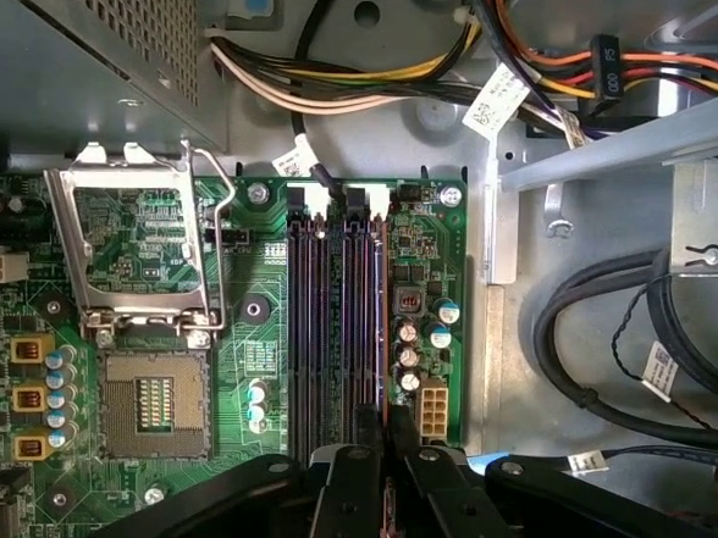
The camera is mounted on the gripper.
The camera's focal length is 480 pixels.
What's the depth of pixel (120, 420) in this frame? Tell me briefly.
7.1 in.
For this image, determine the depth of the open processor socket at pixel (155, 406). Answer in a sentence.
It's roughly 7.2 in from the lens.
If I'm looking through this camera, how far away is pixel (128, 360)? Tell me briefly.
Around 7.1 in.
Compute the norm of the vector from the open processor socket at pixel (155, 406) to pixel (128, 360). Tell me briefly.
Just about 0.8 in.
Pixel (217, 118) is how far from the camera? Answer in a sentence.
Pixel (217, 118) sits about 6.7 in away.
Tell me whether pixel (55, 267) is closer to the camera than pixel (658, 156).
no
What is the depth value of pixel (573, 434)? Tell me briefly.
Looks like 8.1 in.
